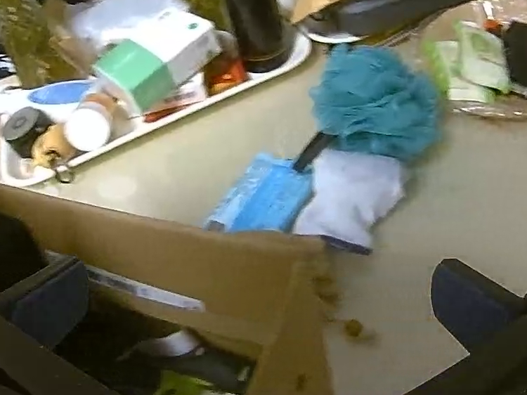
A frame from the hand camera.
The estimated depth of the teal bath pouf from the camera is 17.9 inches.
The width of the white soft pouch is 2.8 inches.
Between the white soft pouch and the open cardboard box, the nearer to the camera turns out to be the open cardboard box.
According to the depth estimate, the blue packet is 19.3 inches from the camera.
